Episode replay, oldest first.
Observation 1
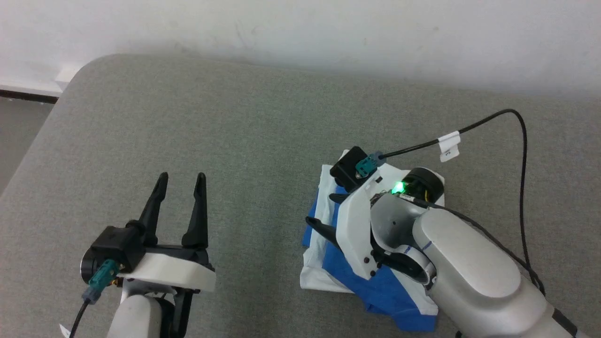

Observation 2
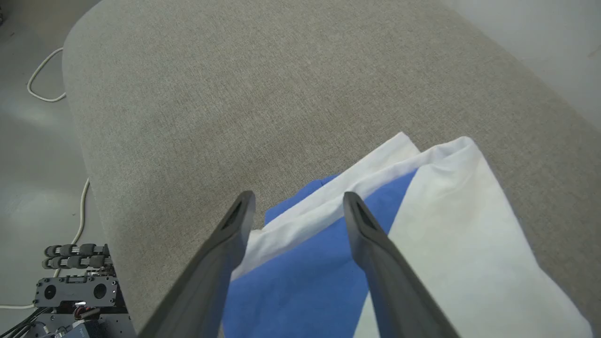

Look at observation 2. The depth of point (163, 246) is 200 mm.
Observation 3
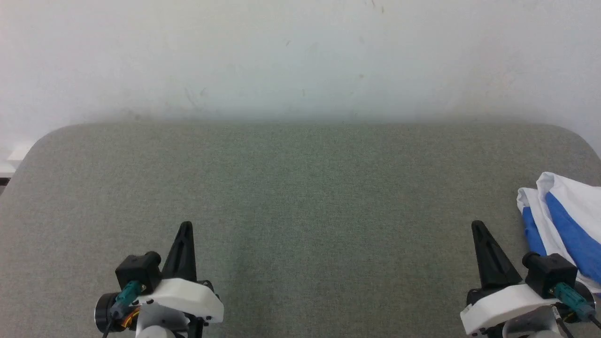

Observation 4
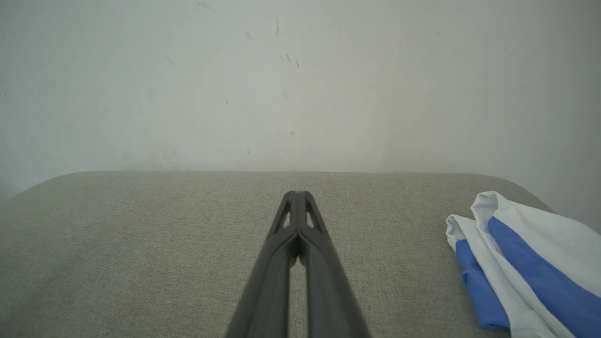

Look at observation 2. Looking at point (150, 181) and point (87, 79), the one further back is point (87, 79).
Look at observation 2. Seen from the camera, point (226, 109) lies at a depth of 229 mm.
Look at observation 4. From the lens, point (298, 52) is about 473 mm away.
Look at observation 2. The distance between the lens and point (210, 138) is 221 mm.
